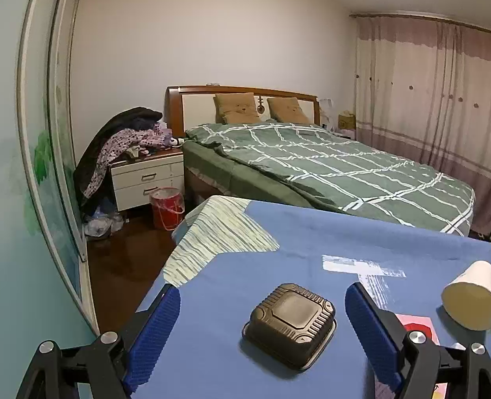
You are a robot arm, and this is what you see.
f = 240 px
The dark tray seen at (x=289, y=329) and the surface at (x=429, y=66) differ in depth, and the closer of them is the dark tray seen at (x=289, y=329).
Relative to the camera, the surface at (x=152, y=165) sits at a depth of six feet.
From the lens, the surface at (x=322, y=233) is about one foot away.
